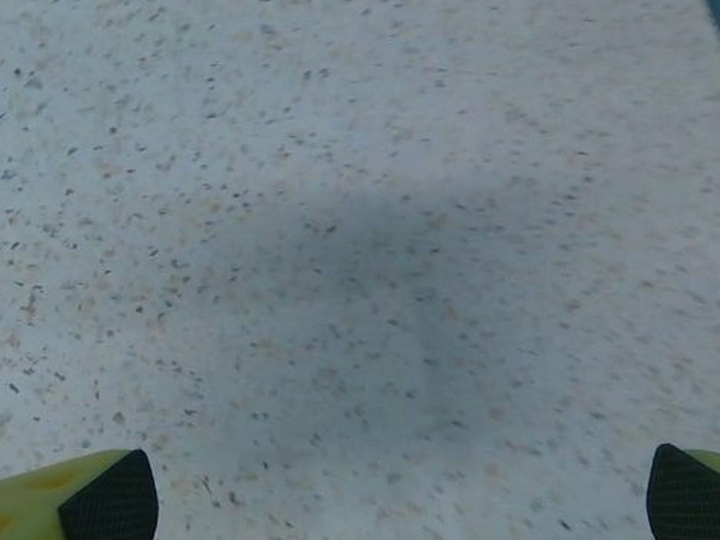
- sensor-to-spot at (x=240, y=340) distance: 0.191m.
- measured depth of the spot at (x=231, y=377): 0.187m.
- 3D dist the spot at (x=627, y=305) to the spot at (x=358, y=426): 0.109m.
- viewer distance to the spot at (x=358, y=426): 0.187m.
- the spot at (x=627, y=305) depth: 0.215m.
